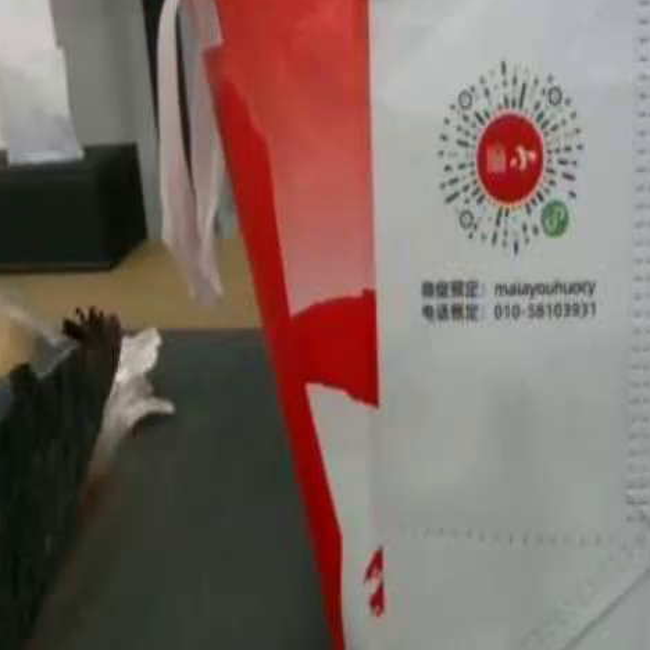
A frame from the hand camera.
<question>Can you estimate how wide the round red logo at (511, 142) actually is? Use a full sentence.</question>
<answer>Side to side, the width of the round red logo at (511, 142) is about 2.1 centimetres.</answer>
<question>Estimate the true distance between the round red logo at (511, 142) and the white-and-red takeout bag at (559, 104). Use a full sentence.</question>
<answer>The real-world distance between the round red logo at (511, 142) and the white-and-red takeout bag at (559, 104) is approximately 1.7 centimetres.</answer>
